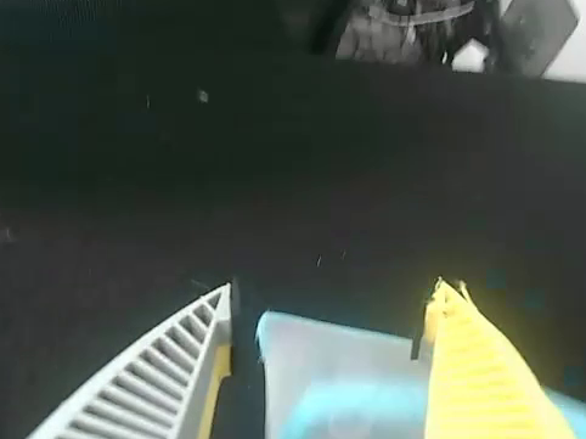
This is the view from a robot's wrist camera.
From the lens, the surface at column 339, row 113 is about 49.9 cm away.
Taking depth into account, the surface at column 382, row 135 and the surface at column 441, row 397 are 40.4 cm apart.
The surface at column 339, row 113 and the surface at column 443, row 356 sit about 40.5 cm from each other.
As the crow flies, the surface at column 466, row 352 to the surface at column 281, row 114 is 39.9 cm.
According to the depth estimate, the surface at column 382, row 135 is 48.7 cm from the camera.
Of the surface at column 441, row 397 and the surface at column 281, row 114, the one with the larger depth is the surface at column 281, row 114.
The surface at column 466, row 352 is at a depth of 11.2 cm.
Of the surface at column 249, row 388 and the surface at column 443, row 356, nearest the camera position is the surface at column 443, row 356.
